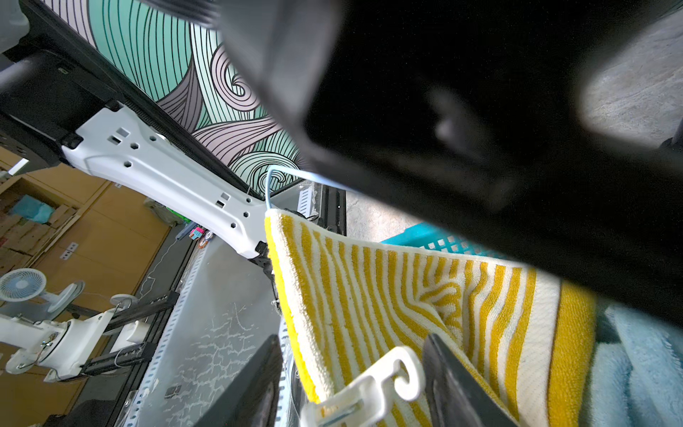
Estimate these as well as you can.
- Could you estimate how far the point at x=556, y=364 is from the camera? Use a full sentence.
- The z-distance from the camera to the point at x=556, y=364 is 6 in.
- How far does the point at x=194, y=199 lie from the point of view of this shot? Use a full sentence.
- The photo places the point at x=194, y=199 at a depth of 11 in.
- Checking: how far is the point at x=556, y=364 from the point at x=96, y=174? Use a full sentence.
- The direct distance between the point at x=556, y=364 and the point at x=96, y=174 works out to 16 in.
